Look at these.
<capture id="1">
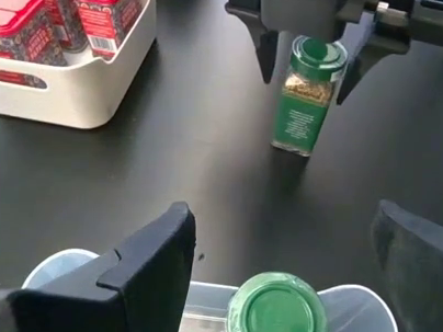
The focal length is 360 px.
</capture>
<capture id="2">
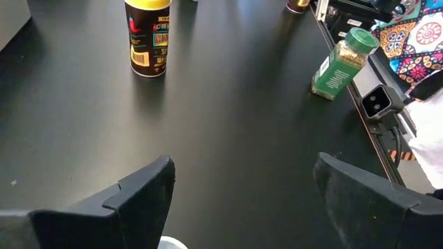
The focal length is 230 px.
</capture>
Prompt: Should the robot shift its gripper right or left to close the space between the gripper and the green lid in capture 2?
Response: Right

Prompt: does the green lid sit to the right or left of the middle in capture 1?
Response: Right

